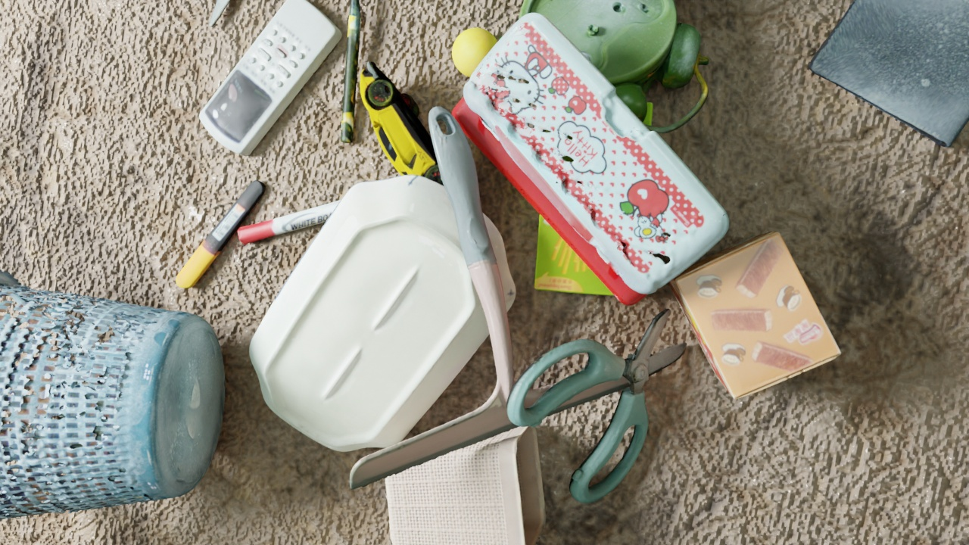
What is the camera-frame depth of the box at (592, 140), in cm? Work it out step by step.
Opposite edges: (487, 53), (686, 268)
Real size across the view ≈ 21.2 cm
Size in the image = sqrt((686 - 487)^2 + (268 - 53)^2) = 293 px
Focal length ≈ 690 px
Depth = focal length * real size / size in the image = 690 * 21.2 / 293 = 49.9 cm
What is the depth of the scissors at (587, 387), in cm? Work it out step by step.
Opposite edges: (525, 426), (667, 310)
Real size across the view ≈ 14.3 cm
Size in the image = sqrt((667 - 525)^2 + (426 - 310)^2) = 183 px
Depth = focal length * real size / size in the image = 690 * 14.3 / 183 = 53.9 cm
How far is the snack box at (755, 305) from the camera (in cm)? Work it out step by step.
Opposite edges: (723, 254), (785, 381)
Real size across the view ≈ 10.5 cm
Size in the image = sqrt((785 - 723)^2 + (381 - 254)^2) = 141 px
Depth = focal length * real size / size in the image = 690 * 10.5 / 141 = 51.4 cm
